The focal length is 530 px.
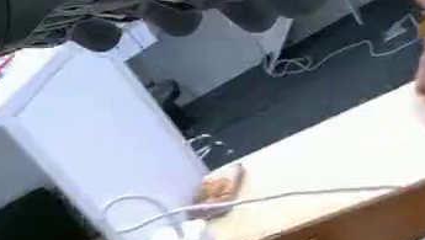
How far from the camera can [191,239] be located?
389 millimetres

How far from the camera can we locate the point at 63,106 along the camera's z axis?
0.485m

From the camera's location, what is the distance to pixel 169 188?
565mm

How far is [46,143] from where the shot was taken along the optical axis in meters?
0.449

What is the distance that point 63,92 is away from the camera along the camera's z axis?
0.492 metres

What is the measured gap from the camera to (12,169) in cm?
69.3

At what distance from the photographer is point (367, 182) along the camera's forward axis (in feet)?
1.516

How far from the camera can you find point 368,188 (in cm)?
44.9

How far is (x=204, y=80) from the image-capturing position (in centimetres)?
252.4
